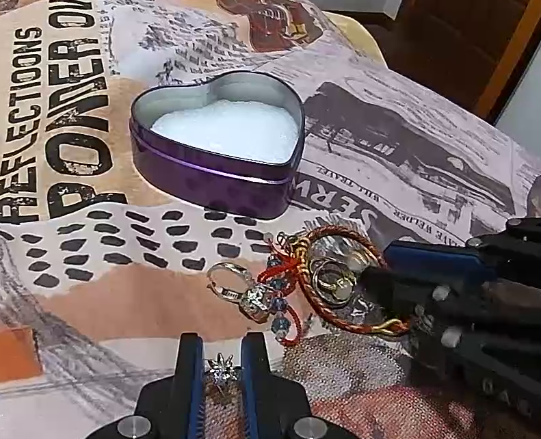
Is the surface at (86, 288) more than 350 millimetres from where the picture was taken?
No
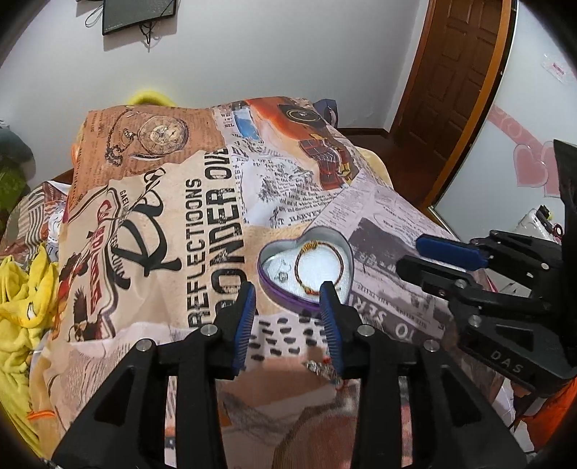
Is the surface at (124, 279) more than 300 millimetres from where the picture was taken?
No
